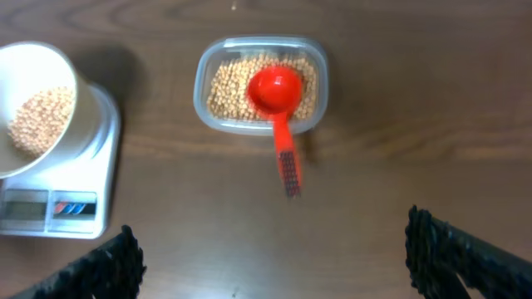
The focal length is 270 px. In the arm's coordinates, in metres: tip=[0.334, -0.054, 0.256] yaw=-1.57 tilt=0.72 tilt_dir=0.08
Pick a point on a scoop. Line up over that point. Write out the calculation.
Scoop: pixel (274, 87)
Going straight down, the gripper lands at: (278, 233)
Error right in the image ≈ -0.001 m
Error up in the image ≈ 0.175 m
Image right, in the arm's axes = (cos(yaw), sin(yaw)) = (cos(-1.57), sin(-1.57)) = (0.001, -1.000)
Image up, in the arm's axes = (-sin(yaw), cos(yaw)) = (1.000, 0.001)
Move = error right × image right + error up × image up = -0.001 × (0.001, -1.000) + 0.175 × (1.000, 0.001) = (0.175, 0.001) m
Goal = tip + move = (0.334, -0.054) + (0.175, 0.001) = (0.509, -0.053) m
Length of the move = √(0.175² + 0.001²) = 0.175 m
Lined up before the move (within 0.02 m)? 0.175 ≥ 0.02, so no
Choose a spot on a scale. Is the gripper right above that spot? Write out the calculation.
Scale: pixel (69, 188)
Going straight down, the gripper lands at: (278, 233)
Error right in the image ≈ -0.285 m
Error up in the image ≈ 0.057 m
Image right, in the arm's axes = (cos(yaw), sin(yaw)) = (cos(-1.57), sin(-1.57)) = (0.001, -1.000)
Image up, in the arm's axes = (-sin(yaw), cos(yaw)) = (1.000, 0.001)
Move = error right × image right + error up × image up = -0.285 × (0.001, -1.000) + 0.057 × (1.000, 0.001) = (0.057, 0.285) m
Goal = tip + move = (0.334, -0.054) + (0.057, 0.285) = (0.391, 0.231) m
Length of the move = √(0.057² + 0.285²) = 0.291 m
Lined up (within 0.02 m)? 0.291 ≥ 0.02, so no
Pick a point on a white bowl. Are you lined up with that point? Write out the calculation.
White bowl: pixel (37, 70)
Going straight down, the gripper lands at: (278, 233)
Error right in the image ≈ -0.318 m
Error up in the image ≈ 0.207 m
Image right, in the arm's axes = (cos(yaw), sin(yaw)) = (cos(-1.57), sin(-1.57)) = (0.001, -1.000)
Image up, in the arm's axes = (-sin(yaw), cos(yaw)) = (1.000, 0.001)
Move = error right × image right + error up × image up = -0.318 × (0.001, -1.000) + 0.207 × (1.000, 0.001) = (0.207, 0.318) m
Goal = tip + move = (0.334, -0.054) + (0.207, 0.318) = (0.541, 0.264) m
Length of the move = √(0.207² + 0.318²) = 0.379 m
Lined up (within 0.02 m)? 0.379 ≥ 0.02, so no
